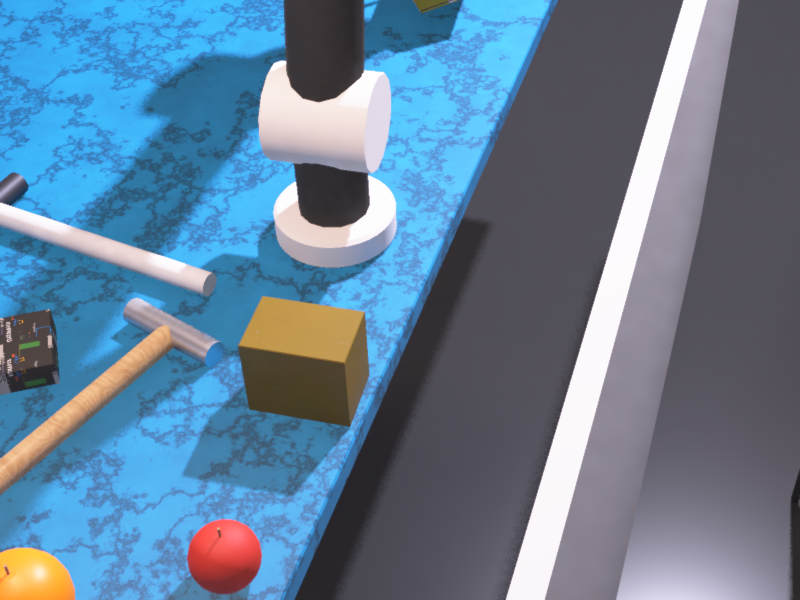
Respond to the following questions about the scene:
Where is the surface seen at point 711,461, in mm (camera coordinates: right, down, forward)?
(528, 274, 2081)

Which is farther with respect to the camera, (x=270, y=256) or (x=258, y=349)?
(x=270, y=256)

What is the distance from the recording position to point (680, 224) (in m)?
1.536

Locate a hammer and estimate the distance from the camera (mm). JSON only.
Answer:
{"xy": [111, 384], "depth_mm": 1141}

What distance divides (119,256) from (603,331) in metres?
0.629

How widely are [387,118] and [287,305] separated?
248 millimetres

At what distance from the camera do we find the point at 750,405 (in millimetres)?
2169

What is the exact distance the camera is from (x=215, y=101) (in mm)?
1516

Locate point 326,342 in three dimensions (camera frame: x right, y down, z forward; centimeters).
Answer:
(-6.5, 3.7, 108.3)

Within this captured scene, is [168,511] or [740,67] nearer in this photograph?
[168,511]

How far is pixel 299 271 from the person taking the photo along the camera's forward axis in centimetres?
128.1

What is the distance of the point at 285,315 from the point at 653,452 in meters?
1.152

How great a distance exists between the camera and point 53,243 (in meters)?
1.312

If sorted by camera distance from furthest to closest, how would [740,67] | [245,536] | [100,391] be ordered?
[740,67] → [100,391] → [245,536]

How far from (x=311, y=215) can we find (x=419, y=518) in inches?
34.37

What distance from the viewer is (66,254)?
4.309ft

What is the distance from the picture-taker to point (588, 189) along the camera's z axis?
8.627 ft

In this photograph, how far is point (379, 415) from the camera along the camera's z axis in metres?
2.181
